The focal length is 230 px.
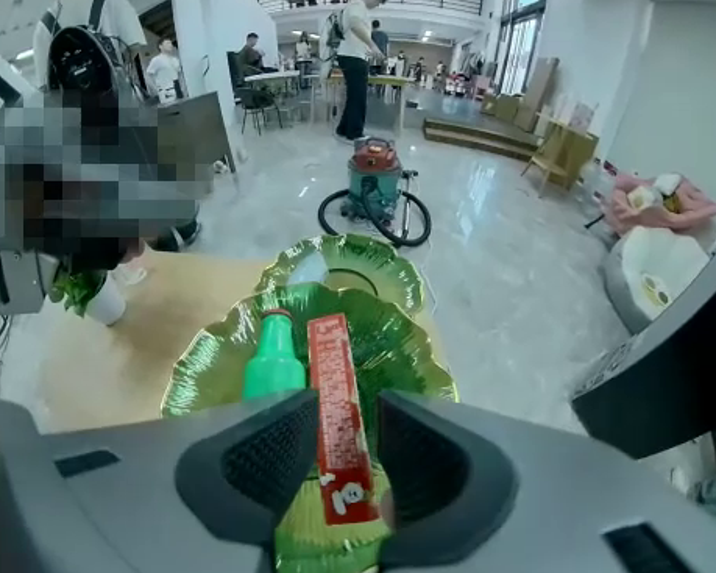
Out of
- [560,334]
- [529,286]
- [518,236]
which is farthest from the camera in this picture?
[518,236]

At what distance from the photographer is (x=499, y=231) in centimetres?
144.9

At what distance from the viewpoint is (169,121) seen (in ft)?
3.88

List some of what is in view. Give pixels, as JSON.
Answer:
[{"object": "long red box", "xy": [333, 409]}]

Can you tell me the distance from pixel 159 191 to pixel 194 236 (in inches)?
60.32

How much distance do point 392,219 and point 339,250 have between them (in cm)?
113.4

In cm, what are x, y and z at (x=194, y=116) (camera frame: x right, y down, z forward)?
(-120.8, -124.9, 126.6)

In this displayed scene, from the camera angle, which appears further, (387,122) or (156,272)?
(387,122)

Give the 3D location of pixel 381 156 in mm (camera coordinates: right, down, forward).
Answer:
(131, -702, 1169)

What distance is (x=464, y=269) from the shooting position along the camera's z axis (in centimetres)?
120.9

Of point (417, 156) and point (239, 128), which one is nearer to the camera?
point (417, 156)

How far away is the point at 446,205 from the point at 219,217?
5.411 ft

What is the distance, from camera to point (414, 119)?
310.9 centimetres

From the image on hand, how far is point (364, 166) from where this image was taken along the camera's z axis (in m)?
1.20

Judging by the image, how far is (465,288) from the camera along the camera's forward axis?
112.6 cm

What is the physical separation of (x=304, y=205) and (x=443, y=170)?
140.6cm

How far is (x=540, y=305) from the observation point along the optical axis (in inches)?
41.99

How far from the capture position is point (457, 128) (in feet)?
8.94
